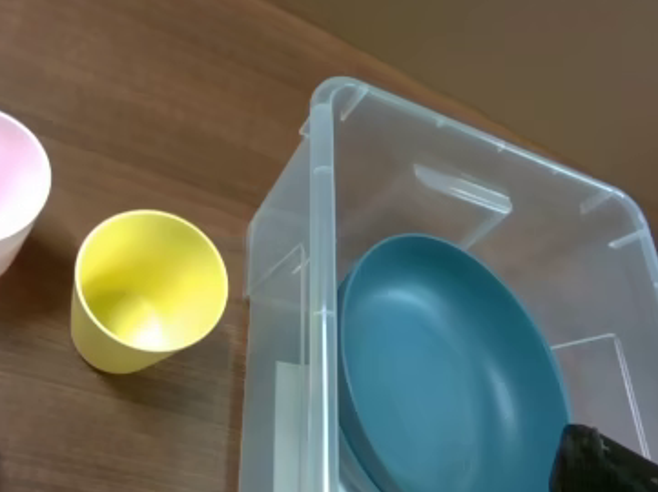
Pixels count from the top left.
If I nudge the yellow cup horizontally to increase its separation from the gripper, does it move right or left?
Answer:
left
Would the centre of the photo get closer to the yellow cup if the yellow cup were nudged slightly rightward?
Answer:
yes
